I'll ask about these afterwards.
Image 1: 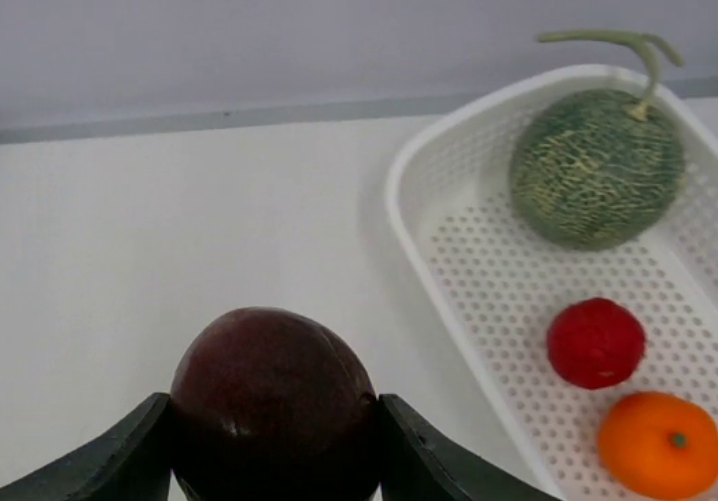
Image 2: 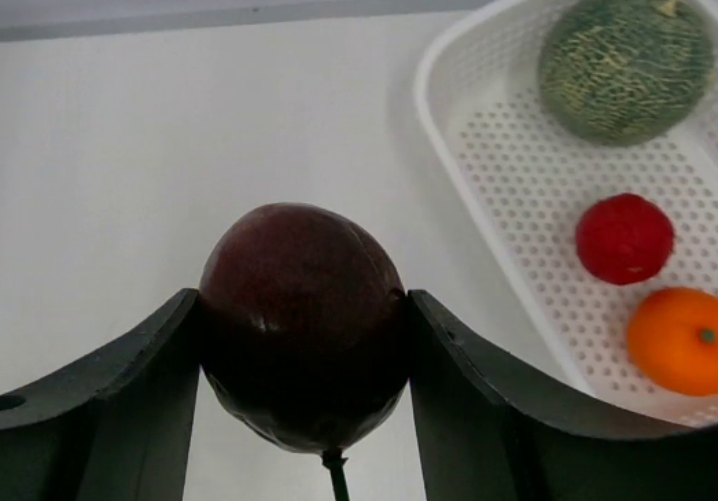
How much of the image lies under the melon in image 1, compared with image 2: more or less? Less.
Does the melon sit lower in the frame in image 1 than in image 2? Yes.
